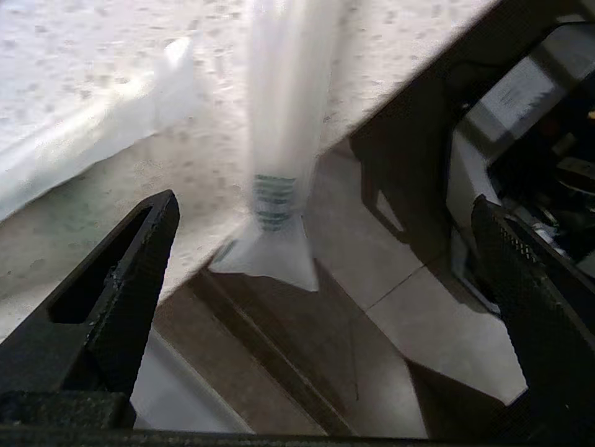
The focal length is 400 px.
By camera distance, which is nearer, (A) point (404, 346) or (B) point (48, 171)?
(B) point (48, 171)

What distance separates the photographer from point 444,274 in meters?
0.98

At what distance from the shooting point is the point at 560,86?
0.67 meters

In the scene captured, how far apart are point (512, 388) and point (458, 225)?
564 millimetres

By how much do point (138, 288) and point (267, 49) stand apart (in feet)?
0.29

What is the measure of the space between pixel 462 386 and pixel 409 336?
0.639 feet

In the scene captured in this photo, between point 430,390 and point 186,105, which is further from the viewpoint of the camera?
point 430,390

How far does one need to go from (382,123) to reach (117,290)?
910mm

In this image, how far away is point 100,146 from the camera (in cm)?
14.1

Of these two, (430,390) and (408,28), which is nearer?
(408,28)

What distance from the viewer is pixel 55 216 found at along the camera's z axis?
15.9cm

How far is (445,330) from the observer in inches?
39.45

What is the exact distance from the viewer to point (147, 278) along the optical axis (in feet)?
0.32

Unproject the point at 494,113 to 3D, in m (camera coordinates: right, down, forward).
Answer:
(0.335, -0.187, 0.691)

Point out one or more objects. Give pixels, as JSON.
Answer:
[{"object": "long clear-wrapped stick", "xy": [282, 124]}]

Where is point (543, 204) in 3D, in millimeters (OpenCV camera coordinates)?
(445, -34, 733)

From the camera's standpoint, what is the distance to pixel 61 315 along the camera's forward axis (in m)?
0.08

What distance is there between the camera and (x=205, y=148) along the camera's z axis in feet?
0.49
